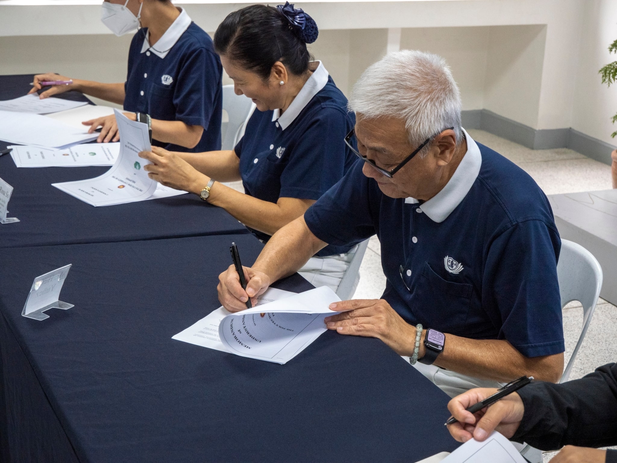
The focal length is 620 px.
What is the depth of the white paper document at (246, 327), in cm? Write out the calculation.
Edges: (174, 335), (326, 329)
Physical size ≈ 28.7 cm
Size in pixels = √((326 - 174)² + (335 - 329)²) = 152 px
Distance from the camera = focal length × physical size / size in pixels = 620 × 28.7 / 152 = 117.1 cm
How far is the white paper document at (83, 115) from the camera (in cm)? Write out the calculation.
Edges: (46, 115), (113, 112)
Physical size ≈ 28.5 cm
Size in pixels = √((113 - 46)² + (115 - 112)²) = 67 px
Distance from the camera = focal length × physical size / size in pixels = 620 × 28.5 / 67 = 263.7 cm
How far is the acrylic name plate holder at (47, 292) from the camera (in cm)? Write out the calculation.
Edges: (71, 264), (22, 315)
Physical size ≈ 14.0 cm
Size in pixels = √((71 - 22)² + (315 - 264)²) = 71 px
Distance from the camera = focal length × physical size / size in pixels = 620 × 14.0 / 71 = 122.3 cm
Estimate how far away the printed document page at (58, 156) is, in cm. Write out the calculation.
Edges: (11, 156), (119, 153)
Physical size ≈ 37.6 cm
Size in pixels = √((119 - 11)² + (156 - 153)²) = 108 px
Distance from the camera = focal length × physical size / size in pixels = 620 × 37.6 / 108 = 215.9 cm
